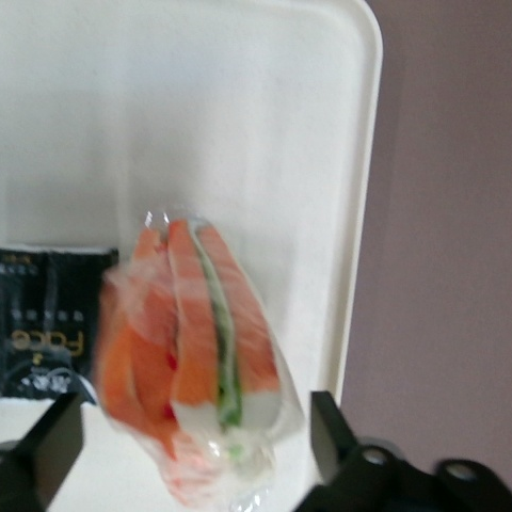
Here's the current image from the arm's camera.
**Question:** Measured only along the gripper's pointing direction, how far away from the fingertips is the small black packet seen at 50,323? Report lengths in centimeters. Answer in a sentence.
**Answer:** Along the gripper's pointing direction, the small black packet seen at 50,323 lies ahead of the fingertips by 3.2 centimeters.

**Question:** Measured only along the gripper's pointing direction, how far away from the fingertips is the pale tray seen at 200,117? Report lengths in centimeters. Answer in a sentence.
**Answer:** Along the gripper's pointing direction, the pale tray seen at 200,117 lies ahead of the fingertips by 6.4 centimeters.

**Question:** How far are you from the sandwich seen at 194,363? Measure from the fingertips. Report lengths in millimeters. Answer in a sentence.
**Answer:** From the fingertips, the distance to the sandwich seen at 194,363 comes to 20 millimeters.

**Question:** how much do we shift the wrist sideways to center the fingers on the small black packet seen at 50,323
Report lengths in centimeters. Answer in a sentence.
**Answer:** The arm's lateral step to align the jaws with the small black packet seen at 50,323 is 6.9 centimeters left.

